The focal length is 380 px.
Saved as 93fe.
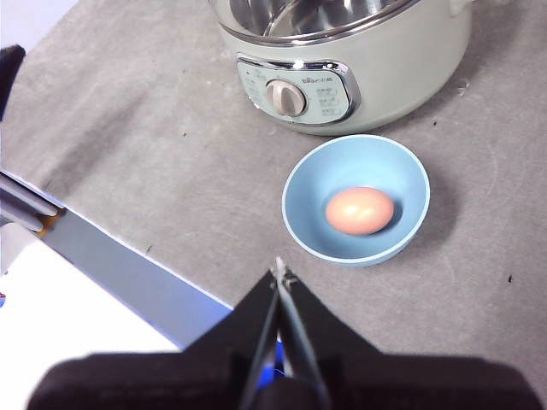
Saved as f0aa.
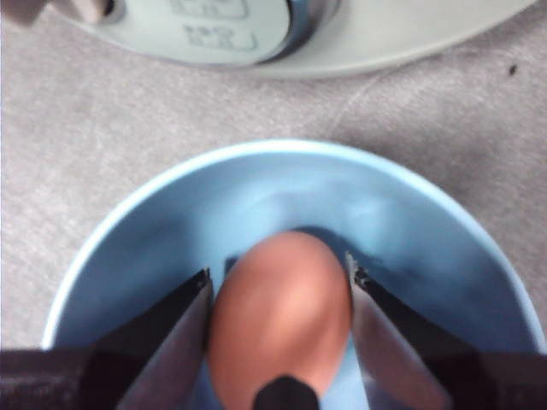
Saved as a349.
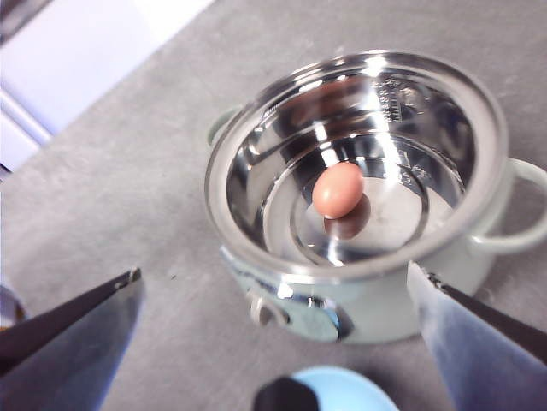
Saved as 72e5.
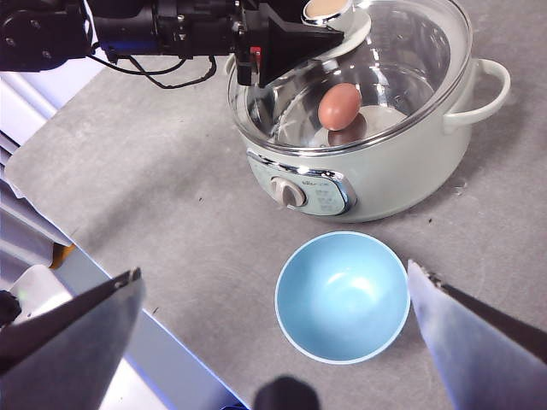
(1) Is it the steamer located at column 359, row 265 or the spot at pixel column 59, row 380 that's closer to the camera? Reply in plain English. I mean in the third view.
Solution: The closer one is the spot at pixel column 59, row 380.
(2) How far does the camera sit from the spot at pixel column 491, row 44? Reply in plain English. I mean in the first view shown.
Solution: About 41.3 centimetres from the camera.
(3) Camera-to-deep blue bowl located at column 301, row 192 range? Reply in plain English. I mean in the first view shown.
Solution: The deep blue bowl located at column 301, row 192 sits about 35.5 centimetres away.
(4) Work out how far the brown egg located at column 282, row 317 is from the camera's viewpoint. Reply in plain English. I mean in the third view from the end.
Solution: That's 10.5 centimetres.
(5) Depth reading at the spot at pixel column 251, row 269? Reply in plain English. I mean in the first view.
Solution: It's about 37.5 centimetres away.
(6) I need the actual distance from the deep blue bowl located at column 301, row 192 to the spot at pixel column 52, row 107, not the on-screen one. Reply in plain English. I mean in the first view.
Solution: Estimated: 49.8 centimetres.
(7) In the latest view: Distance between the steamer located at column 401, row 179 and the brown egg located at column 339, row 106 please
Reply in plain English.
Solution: Just about 11.7 centimetres.
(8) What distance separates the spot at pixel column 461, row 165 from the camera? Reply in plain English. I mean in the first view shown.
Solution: Around 35.9 centimetres.
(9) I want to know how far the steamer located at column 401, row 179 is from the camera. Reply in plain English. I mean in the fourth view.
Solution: Close to 35.4 centimetres.
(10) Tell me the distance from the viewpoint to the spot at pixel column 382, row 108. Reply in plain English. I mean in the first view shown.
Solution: 35.8 centimetres.
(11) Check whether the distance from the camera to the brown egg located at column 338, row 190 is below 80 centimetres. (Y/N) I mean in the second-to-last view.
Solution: Y
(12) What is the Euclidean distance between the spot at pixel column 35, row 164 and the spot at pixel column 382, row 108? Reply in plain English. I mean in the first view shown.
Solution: Best guess: 50.3 centimetres.
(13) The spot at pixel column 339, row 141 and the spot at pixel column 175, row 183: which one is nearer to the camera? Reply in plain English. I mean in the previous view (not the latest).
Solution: The spot at pixel column 339, row 141 is nearer the lens.
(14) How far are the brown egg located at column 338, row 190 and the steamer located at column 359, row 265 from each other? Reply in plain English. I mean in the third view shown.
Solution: roughly 11.4 centimetres
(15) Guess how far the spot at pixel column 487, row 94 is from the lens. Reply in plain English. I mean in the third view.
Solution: 27.7 centimetres or so.
